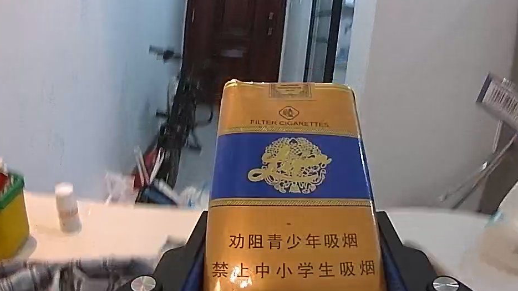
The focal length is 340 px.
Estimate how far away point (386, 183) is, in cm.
176.7
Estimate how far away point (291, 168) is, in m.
0.11
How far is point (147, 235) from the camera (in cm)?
42.9
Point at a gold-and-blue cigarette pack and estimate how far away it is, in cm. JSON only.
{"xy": [293, 247], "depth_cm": 9.2}
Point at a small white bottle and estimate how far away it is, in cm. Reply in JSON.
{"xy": [67, 207], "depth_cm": 38.9}
